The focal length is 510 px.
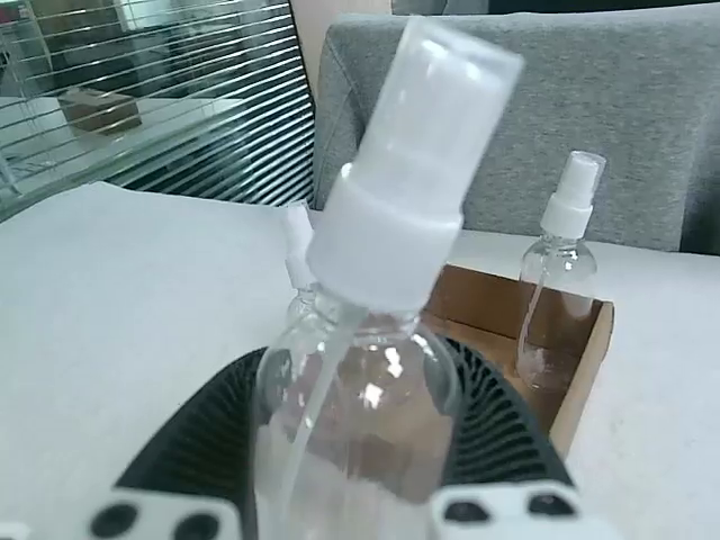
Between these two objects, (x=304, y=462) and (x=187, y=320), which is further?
(x=187, y=320)

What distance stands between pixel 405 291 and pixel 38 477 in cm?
32.6

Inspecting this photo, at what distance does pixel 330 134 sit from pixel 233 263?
0.170 metres

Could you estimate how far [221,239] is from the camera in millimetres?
567

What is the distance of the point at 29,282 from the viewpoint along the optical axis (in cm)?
52.0

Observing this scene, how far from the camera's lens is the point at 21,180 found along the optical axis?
805 mm

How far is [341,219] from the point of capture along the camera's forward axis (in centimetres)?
8.5

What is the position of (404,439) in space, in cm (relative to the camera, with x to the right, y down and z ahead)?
(0.7, 3.3, 9.9)

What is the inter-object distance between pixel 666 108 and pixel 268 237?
0.389m

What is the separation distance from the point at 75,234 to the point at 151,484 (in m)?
0.622

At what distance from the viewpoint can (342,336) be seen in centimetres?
9.3

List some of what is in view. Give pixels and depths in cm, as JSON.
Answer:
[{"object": "bottle", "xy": [360, 394], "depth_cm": 9.5}]

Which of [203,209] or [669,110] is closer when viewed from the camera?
[669,110]

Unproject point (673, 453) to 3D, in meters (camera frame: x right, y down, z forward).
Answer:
(0.174, 0.106, 0.293)

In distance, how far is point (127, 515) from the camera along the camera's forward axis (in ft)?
0.236

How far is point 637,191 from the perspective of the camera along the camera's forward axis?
1.413 feet

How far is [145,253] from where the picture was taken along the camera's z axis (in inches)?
21.74

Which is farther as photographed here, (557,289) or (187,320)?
(187,320)
